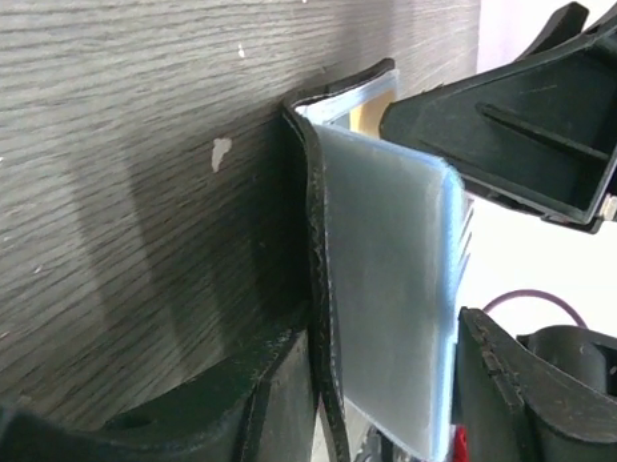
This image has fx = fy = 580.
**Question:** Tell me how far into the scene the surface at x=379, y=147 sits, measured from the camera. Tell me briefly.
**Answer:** Its depth is about 14.4 centimetres.

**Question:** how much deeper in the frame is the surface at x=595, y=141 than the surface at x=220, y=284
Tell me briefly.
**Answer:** Looks like 3.8 centimetres.

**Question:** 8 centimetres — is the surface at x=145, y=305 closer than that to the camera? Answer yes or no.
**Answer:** No.

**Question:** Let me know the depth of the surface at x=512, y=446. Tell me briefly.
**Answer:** The camera is 7.3 centimetres from the surface at x=512, y=446.

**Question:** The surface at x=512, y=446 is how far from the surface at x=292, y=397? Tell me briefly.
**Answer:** I'd say 4.5 centimetres.

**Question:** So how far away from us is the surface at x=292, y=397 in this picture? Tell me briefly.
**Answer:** Somewhere near 10.6 centimetres.

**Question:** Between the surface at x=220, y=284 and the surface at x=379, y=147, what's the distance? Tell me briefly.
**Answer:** That's roughly 5.6 centimetres.

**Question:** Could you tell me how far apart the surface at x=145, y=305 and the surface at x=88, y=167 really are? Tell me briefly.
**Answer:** I get 3.4 centimetres.

